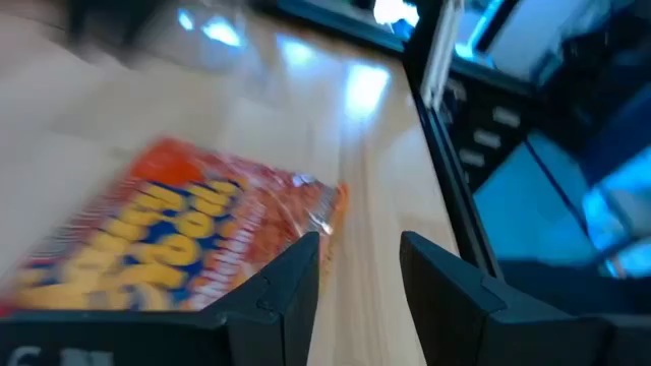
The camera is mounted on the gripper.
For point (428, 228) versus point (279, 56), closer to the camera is point (428, 228).
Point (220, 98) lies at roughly two hundred eighty-four millimetres from the camera.
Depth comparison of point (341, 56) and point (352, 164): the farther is point (341, 56).
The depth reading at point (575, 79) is five hundred twelve millimetres.
